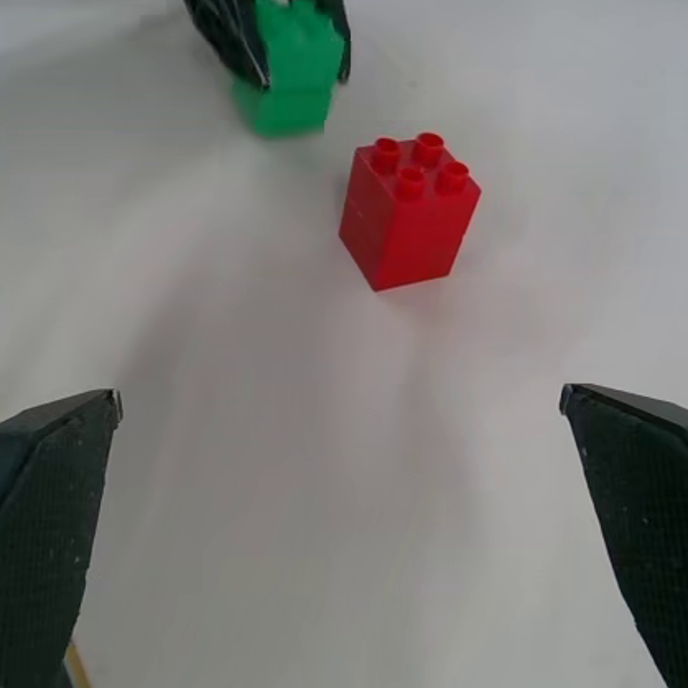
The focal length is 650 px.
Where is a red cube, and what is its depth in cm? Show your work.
Pixel: (413, 196)
Opposite edges: (396, 285), (424, 133)
Apparent size = √((424 - 396)² + (285 - 133)²) = 155 px
Physical size ≈ 5.2 cm
Depth = focal length · physical size / apparent size = 650 · 5.2 / 155 = 21.8 cm
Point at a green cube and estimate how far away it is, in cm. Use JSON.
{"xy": [303, 43], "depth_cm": 24.4}
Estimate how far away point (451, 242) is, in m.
0.225
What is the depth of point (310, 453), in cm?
19.1
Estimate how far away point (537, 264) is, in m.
0.252
